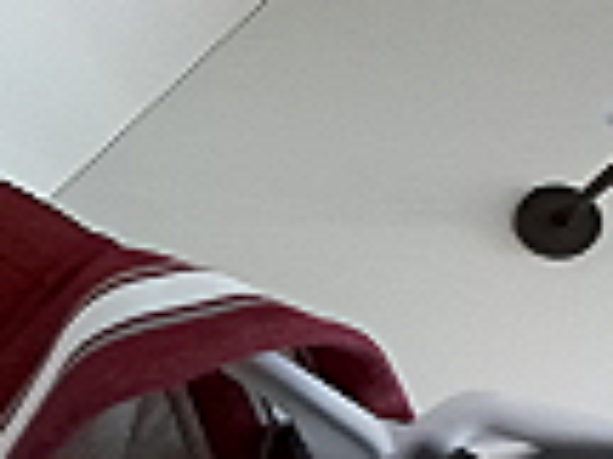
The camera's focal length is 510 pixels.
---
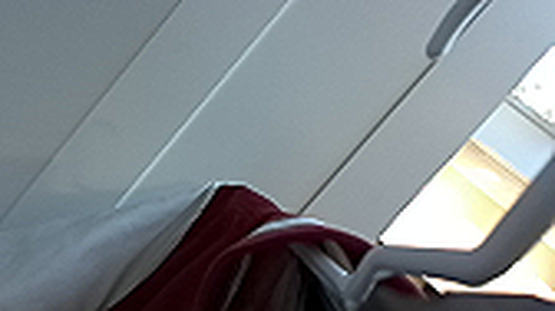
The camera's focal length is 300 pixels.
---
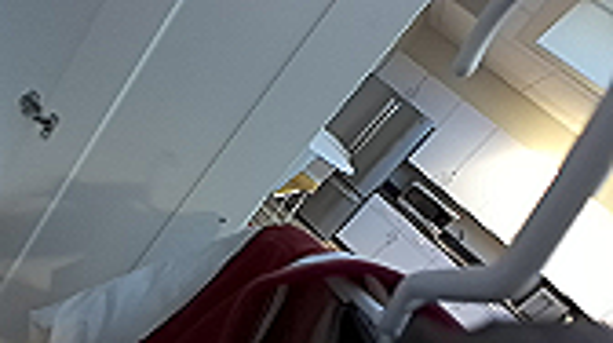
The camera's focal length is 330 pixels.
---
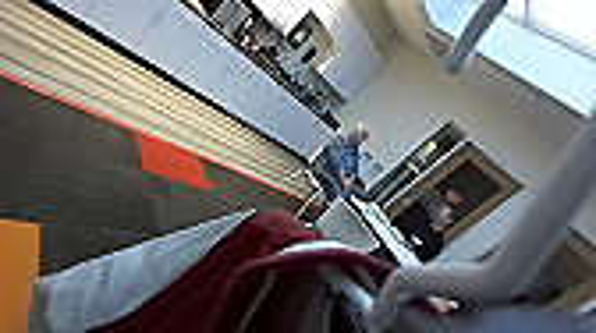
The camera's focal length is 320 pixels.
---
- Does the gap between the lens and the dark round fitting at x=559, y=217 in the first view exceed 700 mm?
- no
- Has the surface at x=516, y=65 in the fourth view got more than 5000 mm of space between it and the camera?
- no
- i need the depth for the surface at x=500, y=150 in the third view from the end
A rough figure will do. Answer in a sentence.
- The camera is 3187 mm from the surface at x=500, y=150 in the third view from the end.
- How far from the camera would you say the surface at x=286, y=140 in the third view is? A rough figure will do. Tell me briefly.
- Estimated at 541 mm.
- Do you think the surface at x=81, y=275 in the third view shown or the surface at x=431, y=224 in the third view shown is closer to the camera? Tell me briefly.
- The surface at x=81, y=275 in the third view shown.
